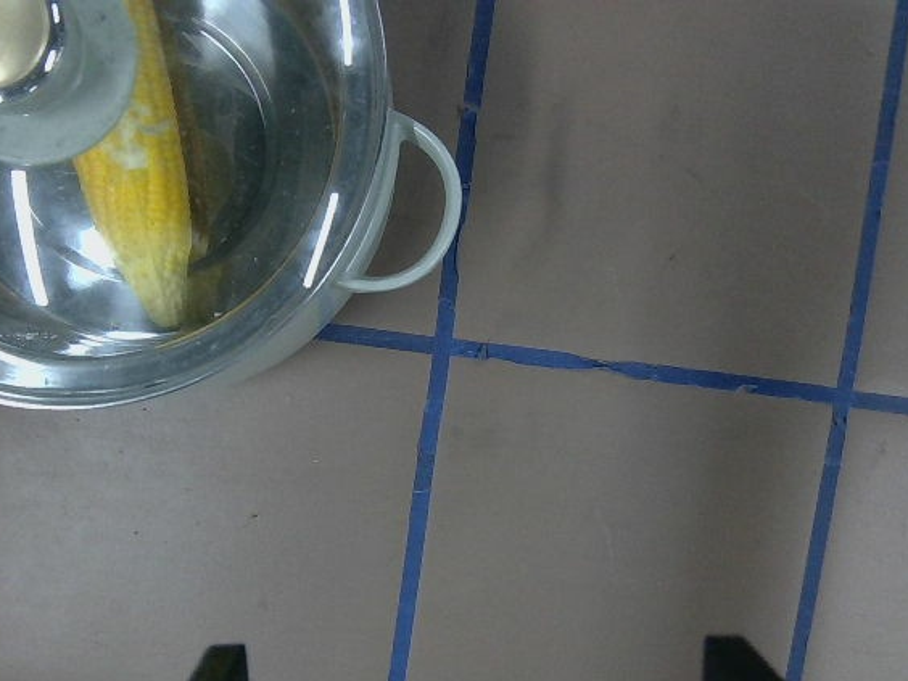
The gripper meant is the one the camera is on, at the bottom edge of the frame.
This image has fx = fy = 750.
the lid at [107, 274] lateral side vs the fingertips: left
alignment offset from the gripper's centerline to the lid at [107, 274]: left: 0.16 m, then up: 0.09 m
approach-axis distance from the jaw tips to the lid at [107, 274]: 0.20 m
